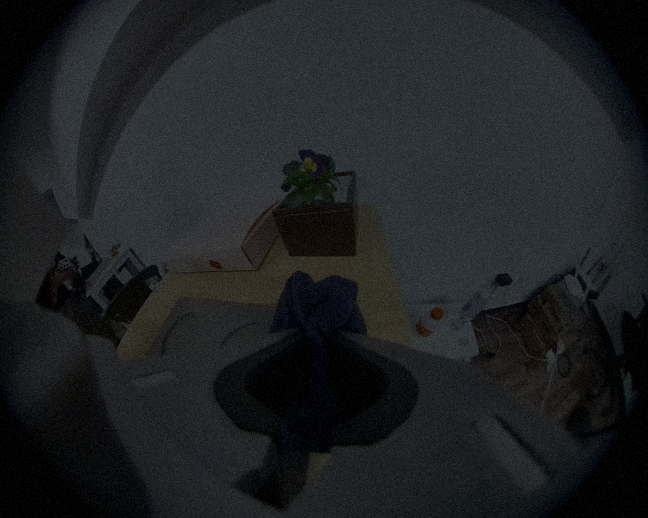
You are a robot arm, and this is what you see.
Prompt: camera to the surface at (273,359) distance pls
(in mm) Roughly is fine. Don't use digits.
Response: Sixty-seven millimetres.

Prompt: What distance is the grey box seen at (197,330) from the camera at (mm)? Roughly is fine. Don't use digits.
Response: One hundred forty-five millimetres.

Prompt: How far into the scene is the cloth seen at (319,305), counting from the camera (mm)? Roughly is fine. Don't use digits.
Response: One hundred two millimetres.

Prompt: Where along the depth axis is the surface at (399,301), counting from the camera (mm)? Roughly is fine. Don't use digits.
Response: One hundred eighty-one millimetres.

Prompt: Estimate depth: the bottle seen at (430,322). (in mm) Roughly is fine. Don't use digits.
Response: Four hundred thirty-four millimetres.

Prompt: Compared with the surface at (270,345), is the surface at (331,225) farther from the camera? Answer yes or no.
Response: Yes.

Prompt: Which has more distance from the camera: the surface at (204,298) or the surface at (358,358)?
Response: The surface at (204,298).

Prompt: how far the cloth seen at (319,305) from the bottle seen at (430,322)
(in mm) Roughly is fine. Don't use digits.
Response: Five hundred forty millimetres.

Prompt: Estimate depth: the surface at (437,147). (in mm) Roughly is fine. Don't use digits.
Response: Two hundred fifty-four millimetres.

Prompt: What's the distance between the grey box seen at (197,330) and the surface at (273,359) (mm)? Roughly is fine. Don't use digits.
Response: One hundred fifty-one millimetres.

